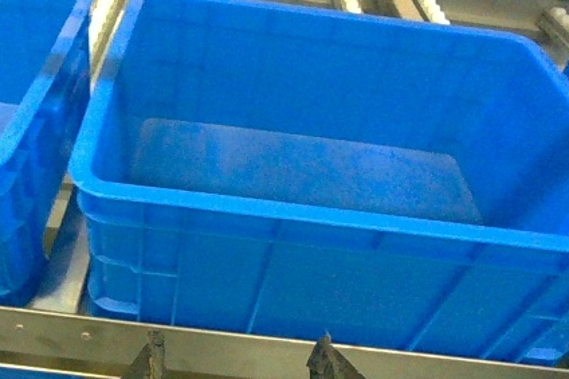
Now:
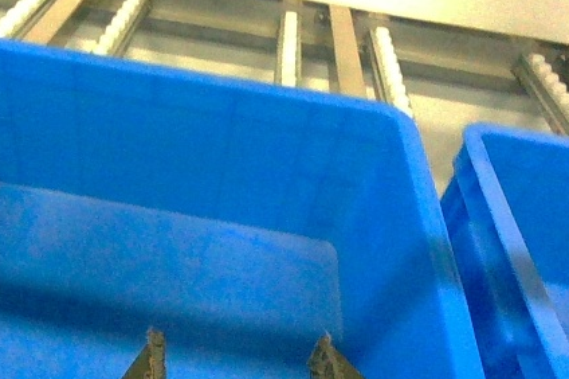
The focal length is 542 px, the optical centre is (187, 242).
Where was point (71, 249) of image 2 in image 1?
[254, 168]
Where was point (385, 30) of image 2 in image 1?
out of view
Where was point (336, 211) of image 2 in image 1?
[459, 127]
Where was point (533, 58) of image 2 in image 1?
[555, 11]
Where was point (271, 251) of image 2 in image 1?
[407, 163]
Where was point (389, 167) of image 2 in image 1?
[521, 81]
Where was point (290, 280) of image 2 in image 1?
[428, 182]
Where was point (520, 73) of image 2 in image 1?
[544, 25]
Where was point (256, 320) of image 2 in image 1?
[413, 212]
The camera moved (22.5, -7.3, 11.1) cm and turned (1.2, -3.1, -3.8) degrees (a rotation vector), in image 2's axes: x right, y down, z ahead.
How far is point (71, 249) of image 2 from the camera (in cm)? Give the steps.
Same point in image 1: (254, 168)
Lens distortion: small
Corrected for the turn = (254, 168) rotated by (-1.2, 3.1, 3.8) degrees = (288, 185)
Disparity in x = 288 - 71 = 217 px
Pixels from centre = 288 - 187 = 101 px
Depth = (focal length × move right - pixels from centre × move ahead) / disparity = (542 × 22.5 - 101 × 11.1) / 217 = (12195 - 1121.1) / 217 = 11073.9 / 217 = 51.0 cm
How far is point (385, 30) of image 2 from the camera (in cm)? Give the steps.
Same point in image 1: out of view, so can't triangulate
Depth ≈ 95.8 cm
